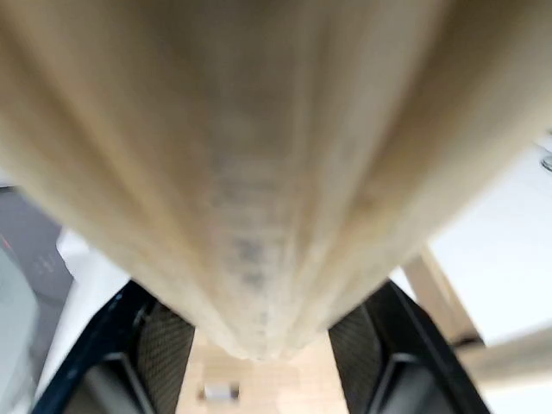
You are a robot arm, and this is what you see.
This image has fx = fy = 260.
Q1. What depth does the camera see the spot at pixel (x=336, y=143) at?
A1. 3.9 centimetres

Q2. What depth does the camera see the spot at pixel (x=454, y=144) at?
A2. 4.1 centimetres

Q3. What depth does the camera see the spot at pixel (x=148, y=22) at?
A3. 3.5 centimetres

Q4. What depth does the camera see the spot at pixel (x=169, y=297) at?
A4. 6.5 centimetres

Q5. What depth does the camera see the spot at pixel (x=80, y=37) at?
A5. 3.8 centimetres

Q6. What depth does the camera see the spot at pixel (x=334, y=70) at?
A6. 3.5 centimetres

